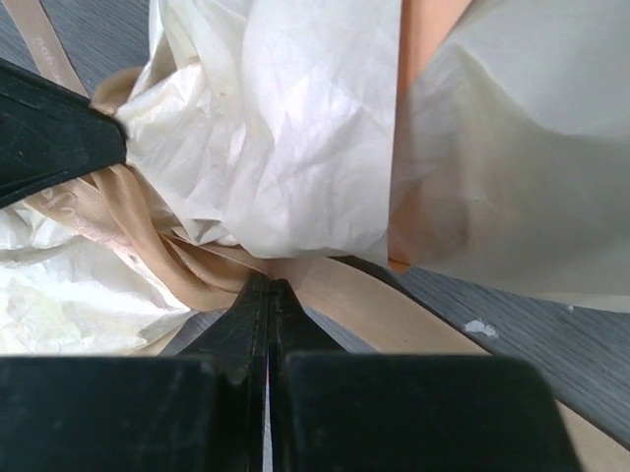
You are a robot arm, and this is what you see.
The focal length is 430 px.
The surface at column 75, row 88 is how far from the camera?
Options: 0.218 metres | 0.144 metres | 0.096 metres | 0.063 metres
0.218 metres
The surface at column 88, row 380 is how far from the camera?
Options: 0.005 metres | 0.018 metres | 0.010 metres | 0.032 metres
0.032 metres
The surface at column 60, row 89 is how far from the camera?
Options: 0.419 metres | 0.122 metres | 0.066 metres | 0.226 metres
0.122 metres
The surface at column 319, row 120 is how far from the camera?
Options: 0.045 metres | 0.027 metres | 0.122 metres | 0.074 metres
0.074 metres
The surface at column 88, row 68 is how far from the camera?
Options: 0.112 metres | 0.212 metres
0.212 metres
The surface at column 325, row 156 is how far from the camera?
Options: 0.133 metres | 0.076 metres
0.076 metres
